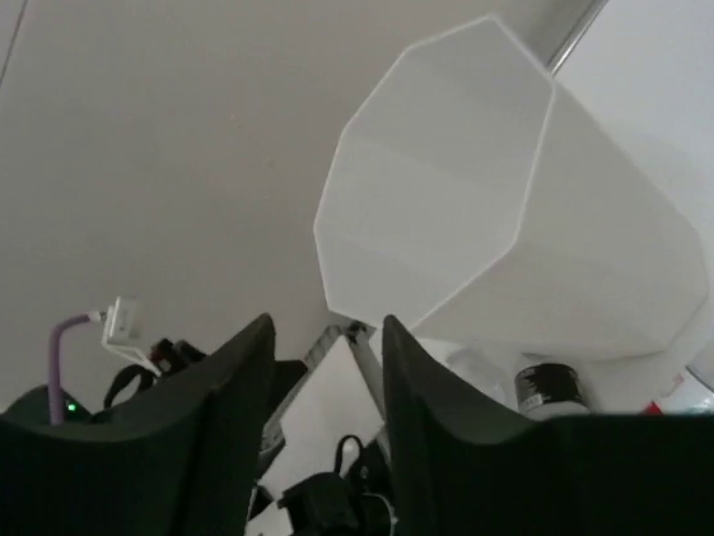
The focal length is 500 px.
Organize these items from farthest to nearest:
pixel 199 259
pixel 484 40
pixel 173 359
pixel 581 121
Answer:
pixel 199 259, pixel 173 359, pixel 484 40, pixel 581 121

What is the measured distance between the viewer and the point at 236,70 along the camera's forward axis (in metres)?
0.55

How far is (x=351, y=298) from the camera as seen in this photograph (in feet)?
1.17

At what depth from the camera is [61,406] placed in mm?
360

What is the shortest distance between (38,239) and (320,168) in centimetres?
35.5

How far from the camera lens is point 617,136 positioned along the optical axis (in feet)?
1.75

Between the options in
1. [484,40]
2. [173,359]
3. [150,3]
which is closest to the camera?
[484,40]

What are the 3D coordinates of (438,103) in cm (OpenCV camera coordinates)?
(6.7, -13.6, 41.3)

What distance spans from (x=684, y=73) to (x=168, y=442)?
0.59 meters

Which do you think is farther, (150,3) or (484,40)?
(150,3)

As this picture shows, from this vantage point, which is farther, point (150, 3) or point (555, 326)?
point (150, 3)

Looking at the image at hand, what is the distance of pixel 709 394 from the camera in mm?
408

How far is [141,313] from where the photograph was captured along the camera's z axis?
42.8 cm

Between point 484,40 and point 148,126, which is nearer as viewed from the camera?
point 484,40

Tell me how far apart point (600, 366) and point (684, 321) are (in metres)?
0.09

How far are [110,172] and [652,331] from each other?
570mm

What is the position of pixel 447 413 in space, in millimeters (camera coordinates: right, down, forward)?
(14, 22, 77)

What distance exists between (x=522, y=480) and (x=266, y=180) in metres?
0.64

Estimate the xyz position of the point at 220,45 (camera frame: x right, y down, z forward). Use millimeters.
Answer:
(-147, -241, 532)

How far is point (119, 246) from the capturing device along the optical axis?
625 mm

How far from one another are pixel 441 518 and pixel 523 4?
0.71m

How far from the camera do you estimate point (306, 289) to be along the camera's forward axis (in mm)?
794

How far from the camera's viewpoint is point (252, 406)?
0.370 feet
